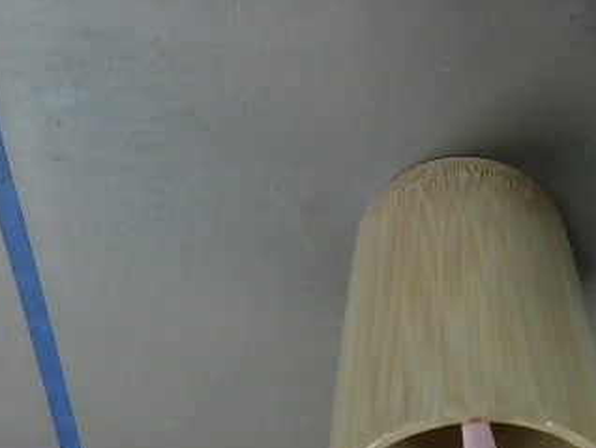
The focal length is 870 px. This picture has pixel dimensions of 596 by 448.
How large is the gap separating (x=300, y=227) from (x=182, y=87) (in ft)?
0.222

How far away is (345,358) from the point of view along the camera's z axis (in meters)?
0.256

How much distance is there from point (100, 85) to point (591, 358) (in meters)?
0.186

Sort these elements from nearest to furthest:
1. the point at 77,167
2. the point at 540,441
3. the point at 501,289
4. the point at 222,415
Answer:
1. the point at 501,289
2. the point at 540,441
3. the point at 77,167
4. the point at 222,415

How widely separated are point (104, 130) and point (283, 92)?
0.067 m

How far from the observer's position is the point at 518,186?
292 millimetres

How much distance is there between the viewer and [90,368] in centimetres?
38.1

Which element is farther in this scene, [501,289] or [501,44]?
[501,44]

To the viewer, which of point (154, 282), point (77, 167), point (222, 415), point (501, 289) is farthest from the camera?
point (222, 415)

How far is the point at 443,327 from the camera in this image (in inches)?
8.92

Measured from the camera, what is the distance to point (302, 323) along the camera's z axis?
353mm

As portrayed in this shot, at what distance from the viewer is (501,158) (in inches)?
11.83

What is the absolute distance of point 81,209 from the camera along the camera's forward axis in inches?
13.23

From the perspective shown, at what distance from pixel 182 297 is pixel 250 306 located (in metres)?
0.027

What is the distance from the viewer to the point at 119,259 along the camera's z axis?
347mm

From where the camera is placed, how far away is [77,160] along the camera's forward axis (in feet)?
1.064

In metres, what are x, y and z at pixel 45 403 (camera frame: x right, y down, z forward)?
(-0.109, 0.078, 0.396)

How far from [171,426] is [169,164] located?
0.134 m

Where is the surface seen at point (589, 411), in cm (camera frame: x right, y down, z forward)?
(7.1, 4.6, 20.7)

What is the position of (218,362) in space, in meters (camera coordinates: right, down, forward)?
(-0.033, 0.058, 0.371)

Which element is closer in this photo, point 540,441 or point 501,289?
point 501,289

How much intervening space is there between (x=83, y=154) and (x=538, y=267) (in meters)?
0.168

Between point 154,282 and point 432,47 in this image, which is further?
point 154,282
